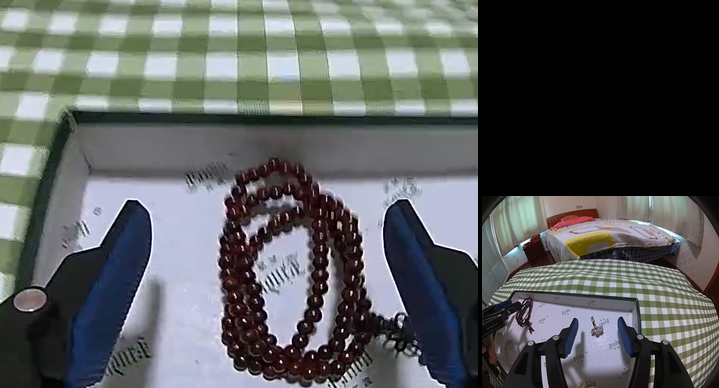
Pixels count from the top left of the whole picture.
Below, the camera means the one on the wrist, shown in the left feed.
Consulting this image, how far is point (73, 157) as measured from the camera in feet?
0.513

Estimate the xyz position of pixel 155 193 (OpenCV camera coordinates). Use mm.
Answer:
(-32, 0, 172)

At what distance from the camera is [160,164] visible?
6.72 inches

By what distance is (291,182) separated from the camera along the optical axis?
166 millimetres

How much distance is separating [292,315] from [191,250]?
42 mm

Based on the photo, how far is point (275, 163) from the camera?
0.167m

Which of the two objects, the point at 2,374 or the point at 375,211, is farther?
the point at 375,211

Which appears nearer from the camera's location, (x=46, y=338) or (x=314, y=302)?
(x=46, y=338)

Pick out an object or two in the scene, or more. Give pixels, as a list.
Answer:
- bead bracelet [296, 277]

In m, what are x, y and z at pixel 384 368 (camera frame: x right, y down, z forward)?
(0.048, 0.062, 0.143)

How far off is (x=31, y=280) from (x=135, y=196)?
0.189 ft

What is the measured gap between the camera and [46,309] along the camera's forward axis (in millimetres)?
80

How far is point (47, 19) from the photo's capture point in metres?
0.220

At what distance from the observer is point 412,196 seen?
175 millimetres

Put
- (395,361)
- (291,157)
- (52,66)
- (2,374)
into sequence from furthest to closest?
(52,66) > (291,157) > (395,361) > (2,374)

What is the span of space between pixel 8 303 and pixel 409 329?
12.7 cm

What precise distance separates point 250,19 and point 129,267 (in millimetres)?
165

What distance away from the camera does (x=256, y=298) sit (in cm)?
15.0
